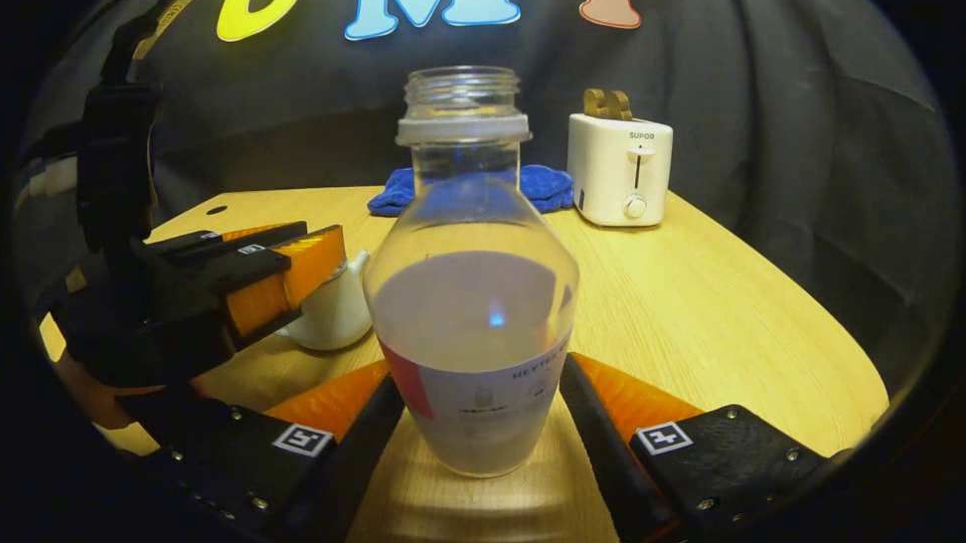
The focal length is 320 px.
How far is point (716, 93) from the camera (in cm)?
47.4
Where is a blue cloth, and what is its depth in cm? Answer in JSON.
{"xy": [545, 184], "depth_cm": 49.0}
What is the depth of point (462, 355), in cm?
7.6
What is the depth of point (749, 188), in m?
0.500
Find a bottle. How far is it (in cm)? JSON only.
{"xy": [469, 280], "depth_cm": 7.5}
